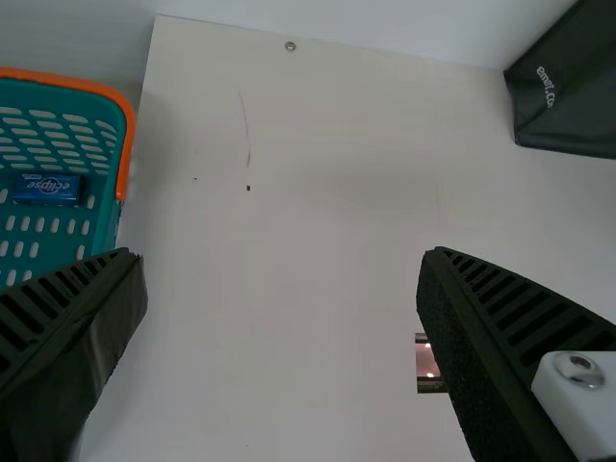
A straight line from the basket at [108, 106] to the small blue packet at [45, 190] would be 8.1 in long.
